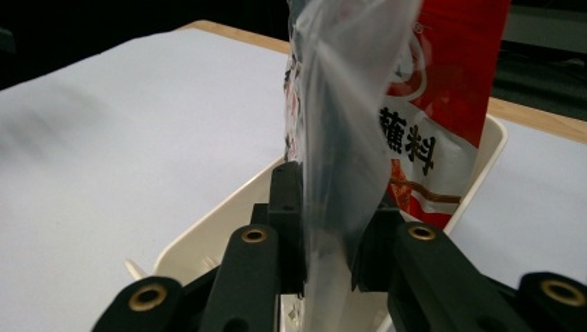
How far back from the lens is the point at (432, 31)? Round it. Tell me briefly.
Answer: Looks like 14 cm.
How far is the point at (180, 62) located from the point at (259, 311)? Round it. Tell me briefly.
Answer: About 56 cm apart.
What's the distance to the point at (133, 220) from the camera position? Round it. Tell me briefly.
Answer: 29 cm.
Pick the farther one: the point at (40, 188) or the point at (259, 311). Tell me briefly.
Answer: The point at (40, 188) is the more distant one.
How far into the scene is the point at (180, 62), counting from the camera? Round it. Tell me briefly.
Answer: About 54 cm from the camera.
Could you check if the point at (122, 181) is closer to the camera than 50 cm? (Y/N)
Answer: Y
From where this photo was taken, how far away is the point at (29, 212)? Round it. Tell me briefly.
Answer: Close to 31 cm.
